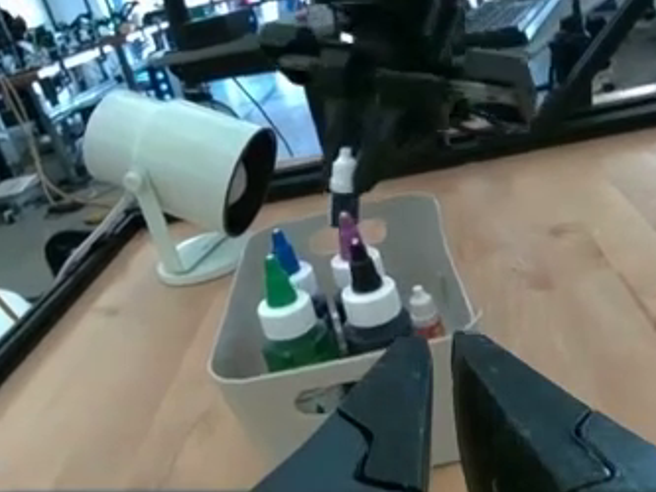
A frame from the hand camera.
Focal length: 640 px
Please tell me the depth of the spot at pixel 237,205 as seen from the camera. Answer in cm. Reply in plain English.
About 62.2 cm from the camera.
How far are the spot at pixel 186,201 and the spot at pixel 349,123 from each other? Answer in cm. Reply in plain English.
I get 24.0 cm.
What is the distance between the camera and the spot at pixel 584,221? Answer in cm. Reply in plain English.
It's roughly 54.3 cm from the lens.
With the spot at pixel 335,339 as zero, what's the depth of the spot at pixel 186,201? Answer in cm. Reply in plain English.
That's about 23.8 cm.
